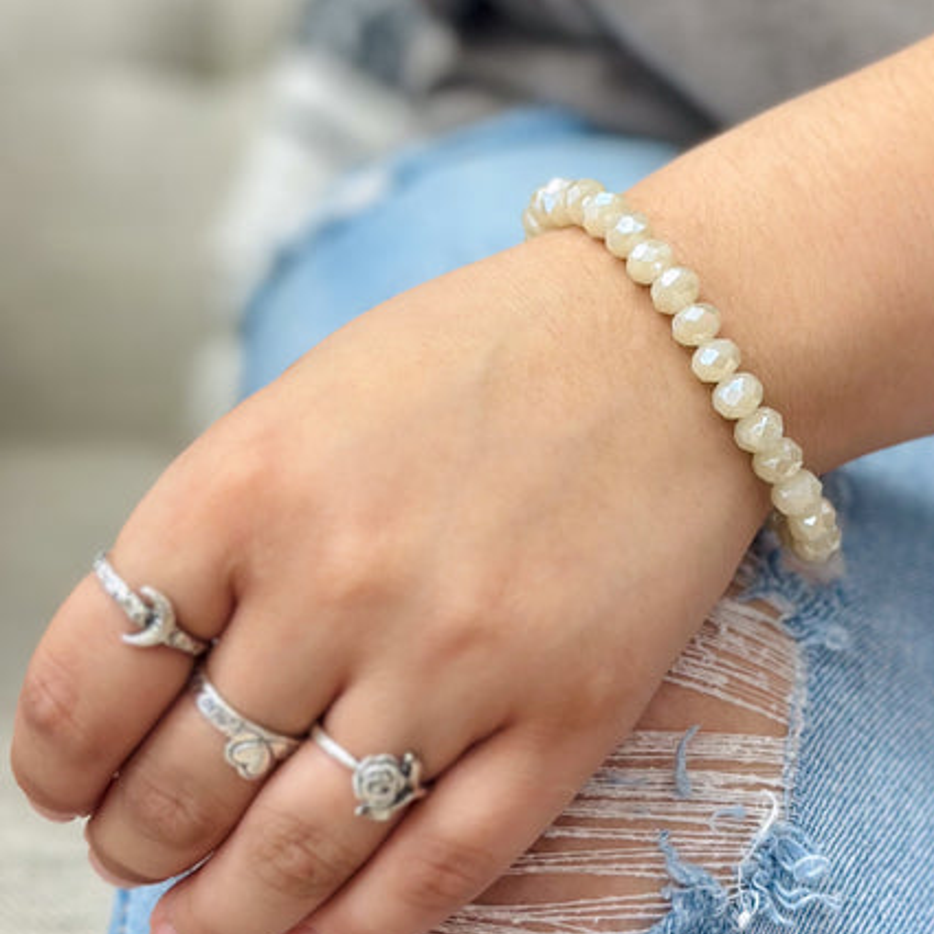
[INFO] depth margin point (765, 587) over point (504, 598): 4.4 cm.
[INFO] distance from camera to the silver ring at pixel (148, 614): 26.6 cm.
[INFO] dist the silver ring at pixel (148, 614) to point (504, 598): 5.1 cm.
